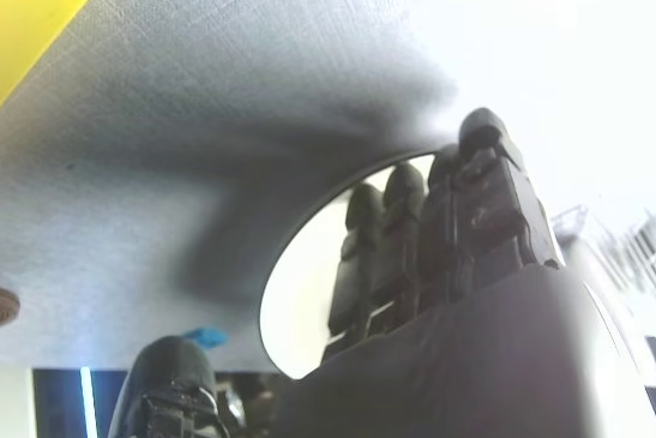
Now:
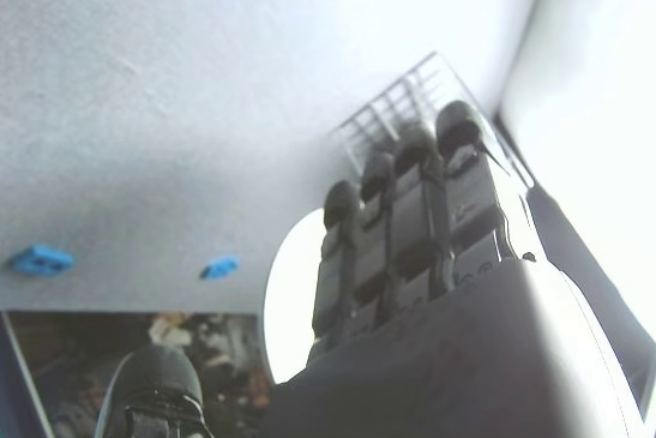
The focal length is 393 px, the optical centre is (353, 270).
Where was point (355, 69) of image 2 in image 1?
[547, 201]
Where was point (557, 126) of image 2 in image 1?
out of view
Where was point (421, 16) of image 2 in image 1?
[631, 159]
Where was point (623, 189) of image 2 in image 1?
out of view
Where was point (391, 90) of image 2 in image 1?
[567, 215]
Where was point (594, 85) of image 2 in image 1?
out of view
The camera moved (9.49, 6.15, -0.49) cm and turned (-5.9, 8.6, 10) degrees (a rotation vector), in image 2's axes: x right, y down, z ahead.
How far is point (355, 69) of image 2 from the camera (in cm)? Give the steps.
Match in image 1: (547, 201)
Lens distortion: small
Without the rotation = (547, 201) rotated by (5.9, -8.6, -10) degrees = (465, 137)
Disparity in x = 465 - 355 = 110 px
Pixels from centre = 465 - 353 = 112 px
Depth = (focal length * move right - pixels from centre * move ahead) / disparity = (393 * 9.49 - 112 * (-0.49)) / 110 = (3729.57 - (-54.88)) / 110 = 3784.45 / 110 = 34.4 cm
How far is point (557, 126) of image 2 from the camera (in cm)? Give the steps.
Match in image 1: out of view, so can't triangulate
Depth by eye ~ 50.5 cm
